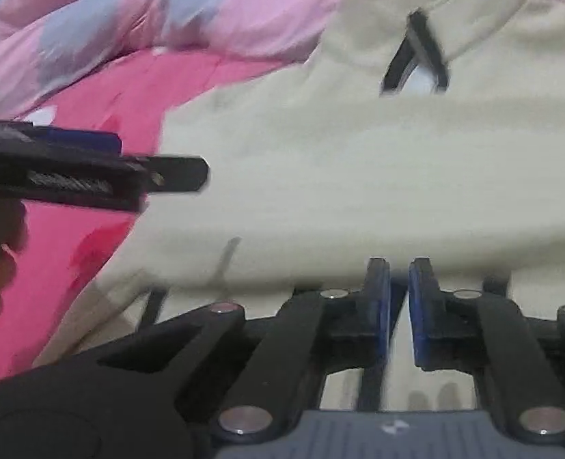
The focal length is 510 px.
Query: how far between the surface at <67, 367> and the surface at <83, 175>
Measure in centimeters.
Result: around 14.7 cm
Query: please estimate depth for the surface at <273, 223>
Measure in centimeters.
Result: around 31.5 cm
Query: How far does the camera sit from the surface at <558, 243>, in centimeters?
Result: around 23.2 cm
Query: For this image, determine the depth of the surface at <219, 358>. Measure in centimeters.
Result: around 8.5 cm
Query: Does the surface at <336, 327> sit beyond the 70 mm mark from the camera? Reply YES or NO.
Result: YES
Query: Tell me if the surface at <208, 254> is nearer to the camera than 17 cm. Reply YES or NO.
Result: NO
